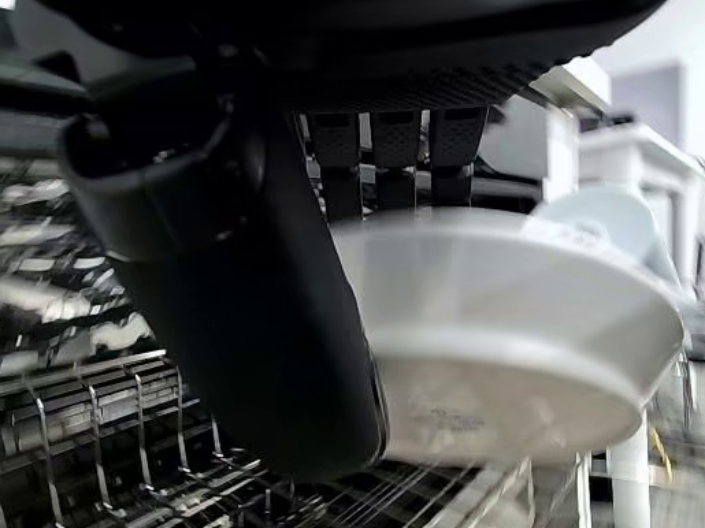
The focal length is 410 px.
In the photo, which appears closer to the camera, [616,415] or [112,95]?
[112,95]

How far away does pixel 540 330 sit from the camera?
0.108m

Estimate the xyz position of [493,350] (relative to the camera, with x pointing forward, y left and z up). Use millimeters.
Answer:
(107, -37, -23)

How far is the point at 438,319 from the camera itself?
0.347 ft

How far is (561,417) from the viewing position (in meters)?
0.127

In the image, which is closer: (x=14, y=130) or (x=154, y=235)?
(x=154, y=235)

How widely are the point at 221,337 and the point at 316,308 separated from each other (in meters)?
0.014

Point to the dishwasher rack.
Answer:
(103, 460)

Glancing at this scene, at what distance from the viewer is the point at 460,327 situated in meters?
0.105

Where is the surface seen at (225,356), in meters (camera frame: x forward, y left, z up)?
(0.063, 0.019, -0.014)

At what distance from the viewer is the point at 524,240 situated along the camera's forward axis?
0.326ft

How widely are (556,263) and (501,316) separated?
0.019 metres

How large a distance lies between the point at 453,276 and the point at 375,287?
0.064ft

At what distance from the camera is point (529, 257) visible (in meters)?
0.100

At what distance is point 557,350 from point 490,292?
27mm

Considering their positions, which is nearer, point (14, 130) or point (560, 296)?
point (560, 296)

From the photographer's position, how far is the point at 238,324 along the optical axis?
6.0 centimetres

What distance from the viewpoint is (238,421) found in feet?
0.242
